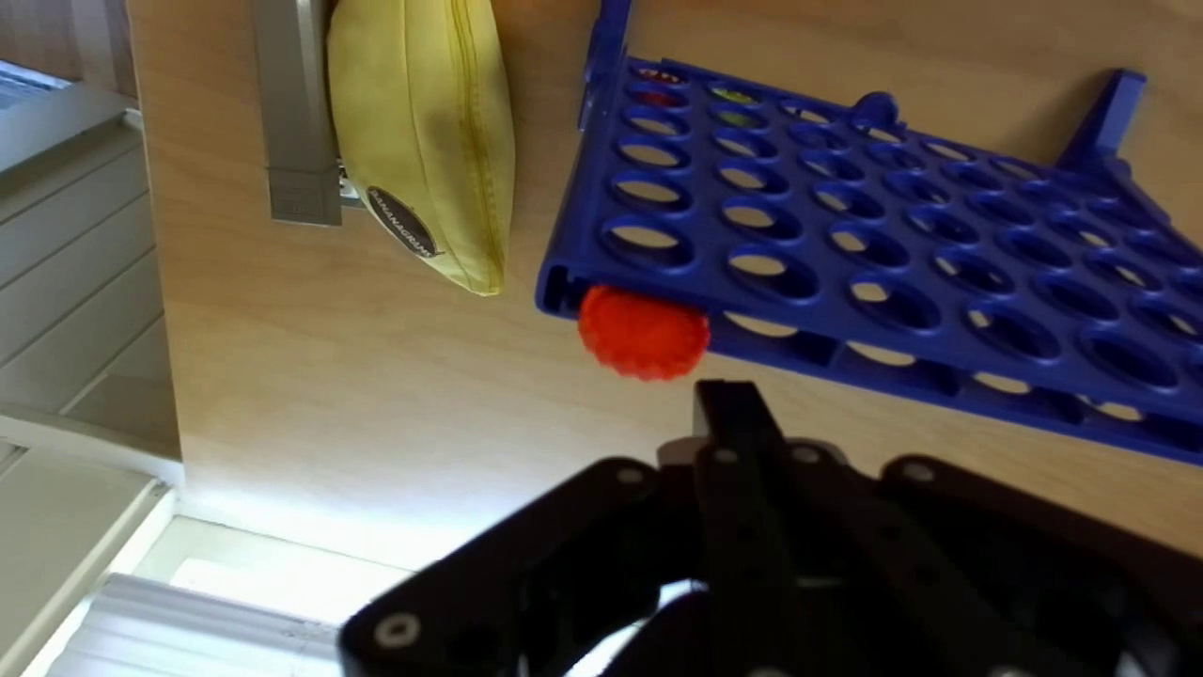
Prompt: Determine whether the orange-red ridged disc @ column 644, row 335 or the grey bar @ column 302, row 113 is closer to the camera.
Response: I'd say the orange-red ridged disc.

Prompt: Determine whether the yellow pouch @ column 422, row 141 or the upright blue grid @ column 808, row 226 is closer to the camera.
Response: I'd say the upright blue grid.

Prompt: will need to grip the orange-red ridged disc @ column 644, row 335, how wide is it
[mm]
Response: I'd estimate 20 mm.

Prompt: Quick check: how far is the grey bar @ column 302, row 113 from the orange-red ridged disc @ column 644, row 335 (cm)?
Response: About 28.9 cm apart.

